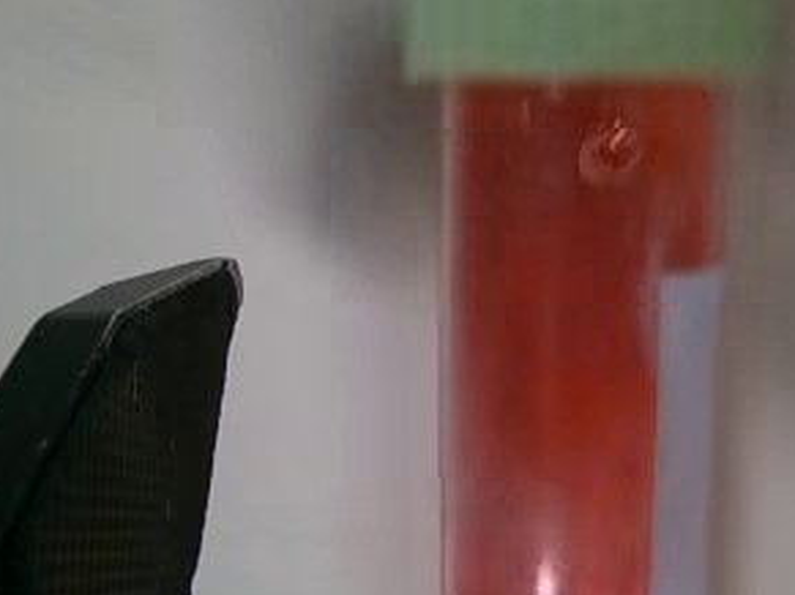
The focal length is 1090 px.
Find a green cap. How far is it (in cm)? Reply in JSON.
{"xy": [564, 1], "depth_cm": 9.8}
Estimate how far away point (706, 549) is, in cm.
11.9
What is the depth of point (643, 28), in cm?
9.8
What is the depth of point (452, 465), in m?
0.109
